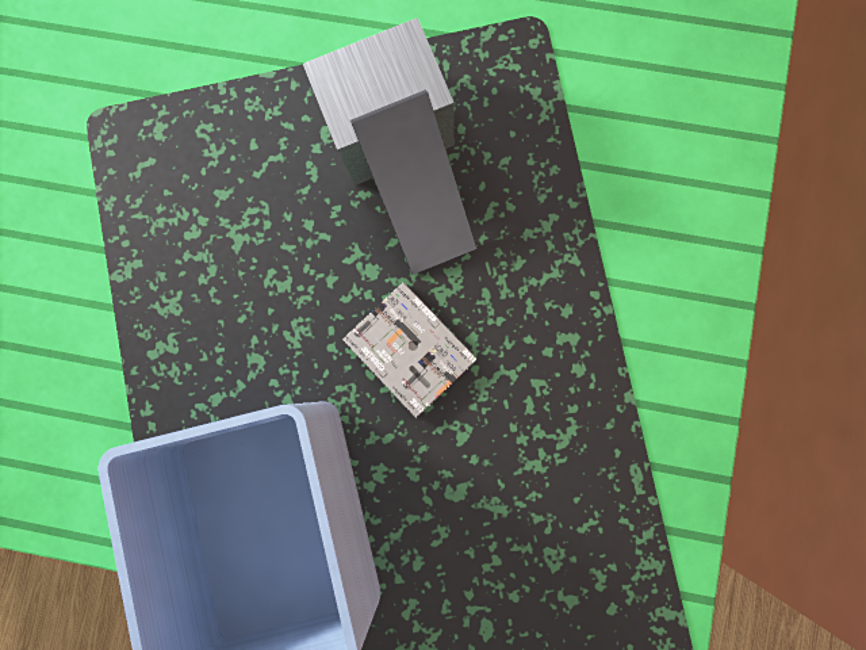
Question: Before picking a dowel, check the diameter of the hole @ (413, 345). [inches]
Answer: 0.3

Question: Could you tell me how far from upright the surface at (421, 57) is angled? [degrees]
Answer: 90

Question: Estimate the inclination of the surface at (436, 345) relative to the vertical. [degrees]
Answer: 90

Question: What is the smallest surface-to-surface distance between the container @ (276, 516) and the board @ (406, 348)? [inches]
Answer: 1.6

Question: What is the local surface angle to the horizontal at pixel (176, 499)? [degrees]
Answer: 90

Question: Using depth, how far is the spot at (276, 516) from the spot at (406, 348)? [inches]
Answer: 6.4

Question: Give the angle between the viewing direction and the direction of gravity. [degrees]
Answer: 6

